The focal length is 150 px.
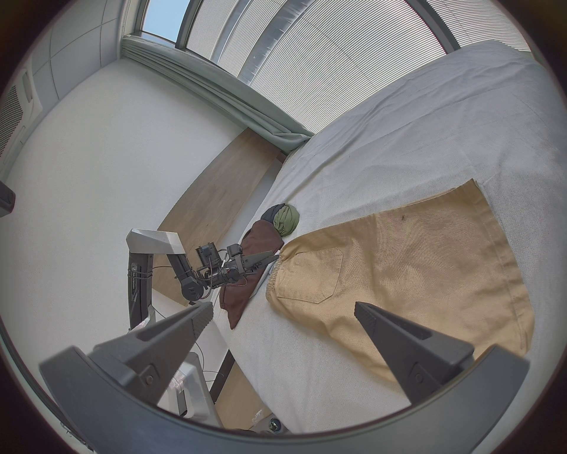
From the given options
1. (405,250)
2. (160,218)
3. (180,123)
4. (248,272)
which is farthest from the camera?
(180,123)

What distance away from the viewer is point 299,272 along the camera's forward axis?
341 millimetres

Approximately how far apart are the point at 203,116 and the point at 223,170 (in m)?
0.613

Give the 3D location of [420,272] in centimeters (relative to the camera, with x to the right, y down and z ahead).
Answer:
(18.9, 6.1, 16.1)

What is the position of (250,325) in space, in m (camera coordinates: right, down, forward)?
(-0.097, 0.291, 0.403)

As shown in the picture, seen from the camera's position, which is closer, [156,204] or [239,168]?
[156,204]

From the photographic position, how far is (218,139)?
1134 millimetres

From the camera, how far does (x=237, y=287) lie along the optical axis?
525 millimetres

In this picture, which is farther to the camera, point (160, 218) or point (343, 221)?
point (160, 218)

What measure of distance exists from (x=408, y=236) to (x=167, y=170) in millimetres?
1287

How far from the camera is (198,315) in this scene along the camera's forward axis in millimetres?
73

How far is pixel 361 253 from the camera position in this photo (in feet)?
0.844

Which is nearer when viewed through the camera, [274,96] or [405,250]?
[405,250]

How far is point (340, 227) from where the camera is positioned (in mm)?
305

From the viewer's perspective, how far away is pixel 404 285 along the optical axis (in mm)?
170

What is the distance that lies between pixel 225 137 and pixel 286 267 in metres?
1.282

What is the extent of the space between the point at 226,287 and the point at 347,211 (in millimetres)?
527

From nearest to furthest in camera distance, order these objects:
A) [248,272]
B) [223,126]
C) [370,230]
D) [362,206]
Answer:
[370,230] < [362,206] < [248,272] < [223,126]

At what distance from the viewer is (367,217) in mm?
269

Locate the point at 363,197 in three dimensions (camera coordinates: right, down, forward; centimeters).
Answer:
(19.2, -7.1, 33.8)

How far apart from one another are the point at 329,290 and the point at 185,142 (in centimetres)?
136.2

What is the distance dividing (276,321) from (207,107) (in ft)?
5.599

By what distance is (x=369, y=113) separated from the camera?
1.852 ft
